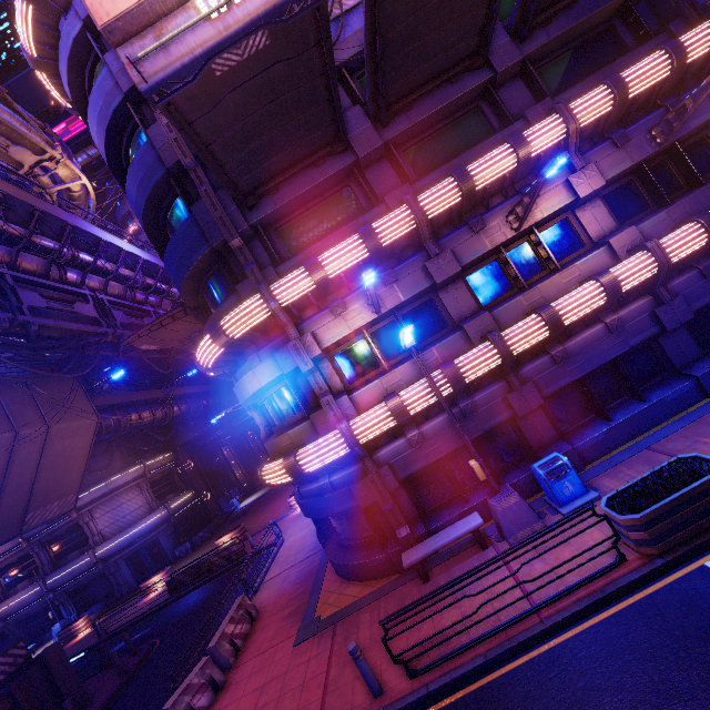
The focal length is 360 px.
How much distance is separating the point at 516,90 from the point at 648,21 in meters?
4.62

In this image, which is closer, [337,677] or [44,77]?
[337,677]

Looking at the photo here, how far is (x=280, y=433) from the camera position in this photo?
39.9ft

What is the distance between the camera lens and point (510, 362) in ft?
33.3

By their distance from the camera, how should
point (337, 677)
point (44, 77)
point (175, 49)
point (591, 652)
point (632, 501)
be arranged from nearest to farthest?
point (591, 652) < point (632, 501) < point (337, 677) < point (175, 49) < point (44, 77)

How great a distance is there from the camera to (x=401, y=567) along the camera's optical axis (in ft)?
34.7

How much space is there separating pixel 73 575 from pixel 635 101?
4417 cm

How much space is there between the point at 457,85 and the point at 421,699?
15739 mm

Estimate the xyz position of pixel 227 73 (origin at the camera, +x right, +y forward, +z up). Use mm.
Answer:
(-2682, 7496, 5938)

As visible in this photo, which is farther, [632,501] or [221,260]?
[221,260]

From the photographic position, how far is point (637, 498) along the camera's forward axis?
7.08 m

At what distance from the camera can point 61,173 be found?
20.1 m

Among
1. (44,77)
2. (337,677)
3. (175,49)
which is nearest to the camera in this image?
(337,677)

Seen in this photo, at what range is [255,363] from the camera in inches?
456

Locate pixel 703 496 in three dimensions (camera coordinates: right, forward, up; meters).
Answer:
(6.44, 6.55, -2.61)

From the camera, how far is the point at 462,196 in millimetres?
10438

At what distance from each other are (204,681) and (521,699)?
350 inches

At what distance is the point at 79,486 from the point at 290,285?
688 inches

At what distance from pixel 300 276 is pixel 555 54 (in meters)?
11.1

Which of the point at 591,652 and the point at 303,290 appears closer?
the point at 591,652

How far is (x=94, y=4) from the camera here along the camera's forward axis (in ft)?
33.4

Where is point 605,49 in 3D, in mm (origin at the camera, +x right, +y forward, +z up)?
(8231, 11680, 10055)

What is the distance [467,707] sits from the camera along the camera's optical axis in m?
6.18
